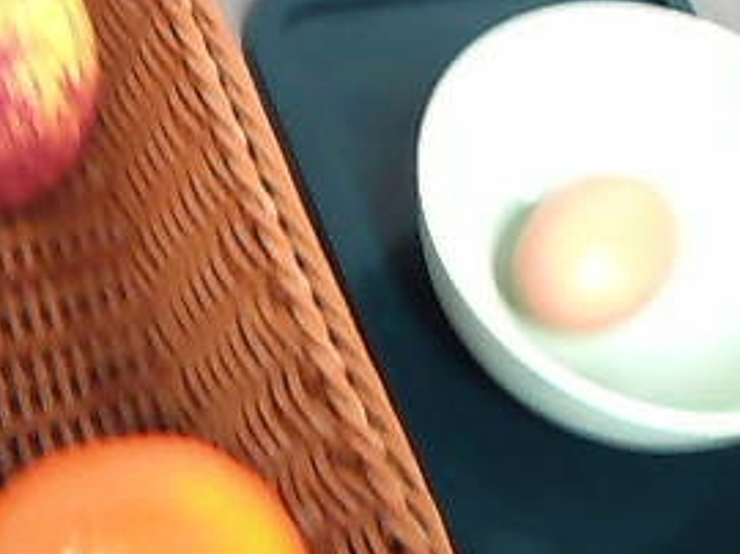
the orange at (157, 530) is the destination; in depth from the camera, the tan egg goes closer
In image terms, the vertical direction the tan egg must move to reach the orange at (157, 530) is down.
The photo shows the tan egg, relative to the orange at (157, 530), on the right.
